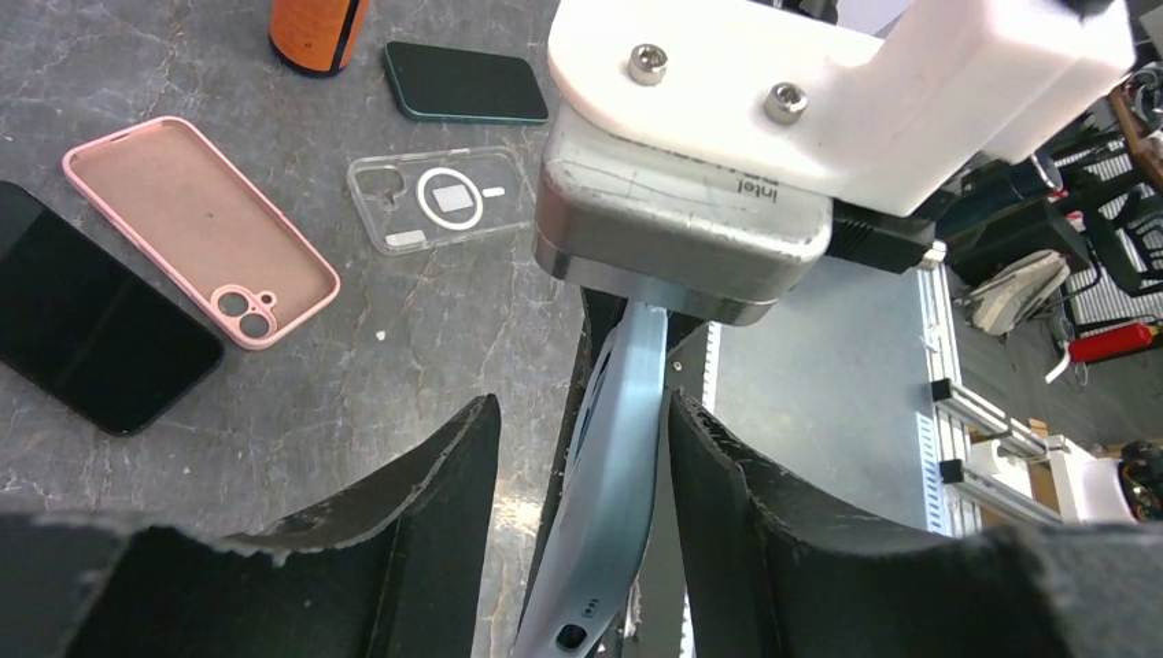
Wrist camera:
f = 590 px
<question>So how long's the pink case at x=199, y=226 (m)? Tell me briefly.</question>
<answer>0.159 m end to end.</answer>
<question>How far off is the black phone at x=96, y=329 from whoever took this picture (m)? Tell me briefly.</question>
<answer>Looks like 0.315 m.</answer>
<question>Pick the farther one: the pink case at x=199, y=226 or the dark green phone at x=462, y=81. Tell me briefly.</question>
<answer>The dark green phone.</answer>
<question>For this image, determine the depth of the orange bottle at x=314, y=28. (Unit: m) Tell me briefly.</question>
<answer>Roughly 0.404 m from the viewpoint.</answer>
